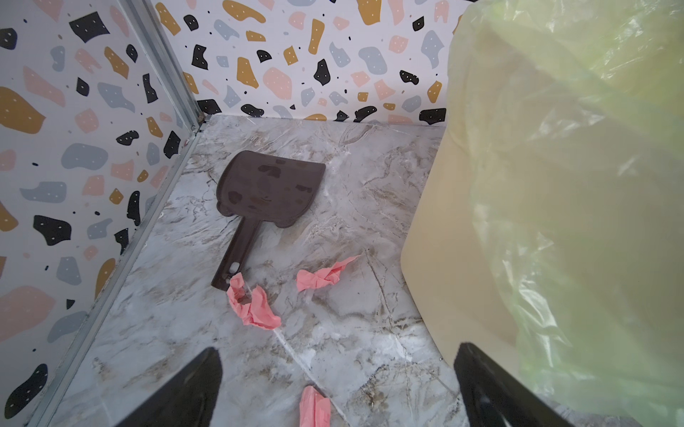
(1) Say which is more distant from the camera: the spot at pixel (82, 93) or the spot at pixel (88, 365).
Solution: I think the spot at pixel (82, 93).
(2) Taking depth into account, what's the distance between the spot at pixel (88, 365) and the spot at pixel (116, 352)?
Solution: approx 3 cm
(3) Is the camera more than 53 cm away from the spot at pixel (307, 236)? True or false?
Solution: false
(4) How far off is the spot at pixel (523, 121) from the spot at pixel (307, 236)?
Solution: Approximately 30 cm.
